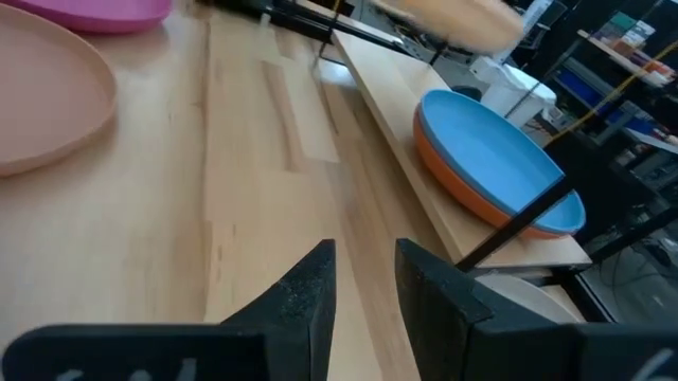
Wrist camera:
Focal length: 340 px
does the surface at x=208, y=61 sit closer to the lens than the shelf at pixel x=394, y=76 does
Yes

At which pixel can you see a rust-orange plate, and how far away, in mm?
x=458, y=188, 289 mm

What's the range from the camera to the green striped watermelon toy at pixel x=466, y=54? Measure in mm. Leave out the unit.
No green striped watermelon toy in view

